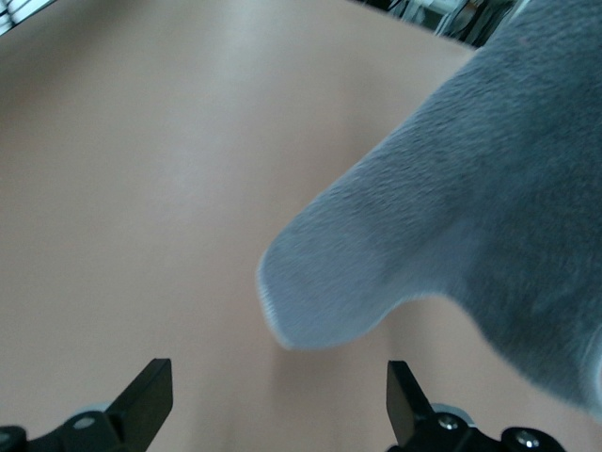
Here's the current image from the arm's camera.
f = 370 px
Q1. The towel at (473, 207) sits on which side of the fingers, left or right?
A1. right

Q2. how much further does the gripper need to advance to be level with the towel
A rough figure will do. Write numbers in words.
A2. four centimetres

